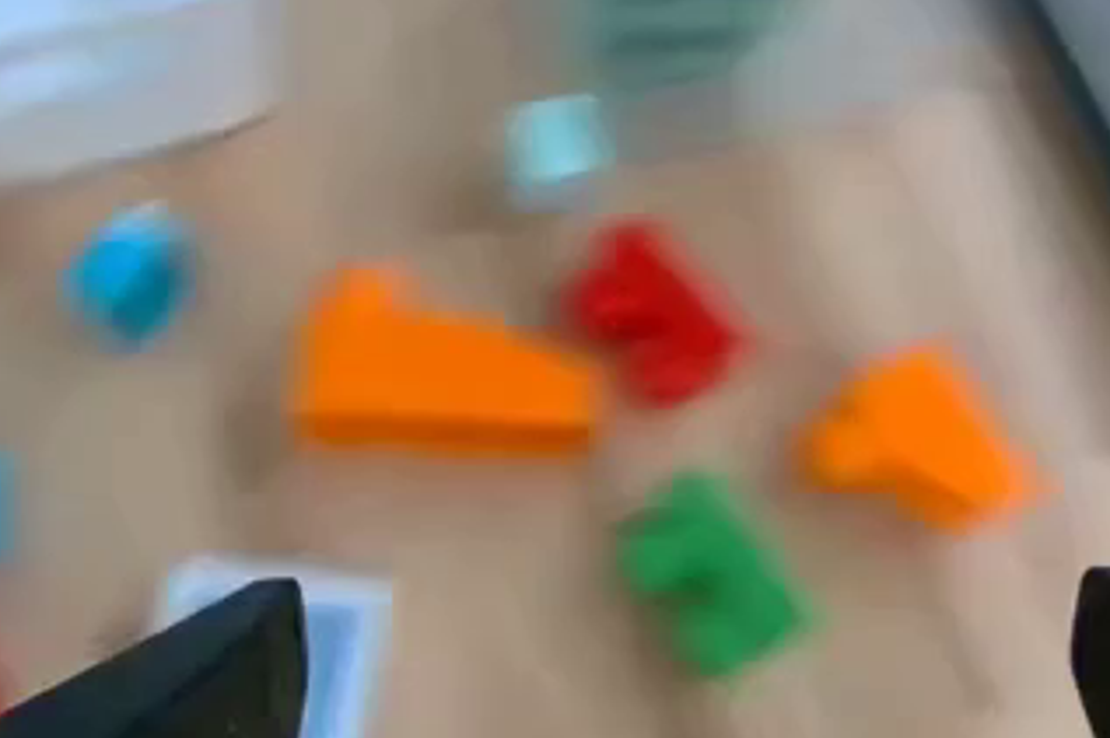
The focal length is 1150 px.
Does the red block seen at [653, 309] measure less than 0.1 meters from side to side?
Options: No | Yes
Yes
What's the z-distance of the green block seen at [702, 564] from the camera?
Options: 0.183 meters | 0.363 meters
0.363 meters
Tell me the distance between the blue card seen at [330, 729] and the orange wedge seen at [432, 375].
Options: 0.069 meters | 0.113 meters
0.113 meters
Estimate the green block seen at [702, 564]'s real width, not how big it looks in the image.
Options: 0.063 meters | 0.041 meters
0.063 meters
Please, the length of the red block seen at [653, 309]?
Options: 0.036 meters | 0.064 meters | 0.114 meters
0.064 meters
distance from camera to the blue card?
Options: 0.197 meters | 0.067 meters | 0.337 meters | 0.115 meters
0.337 meters
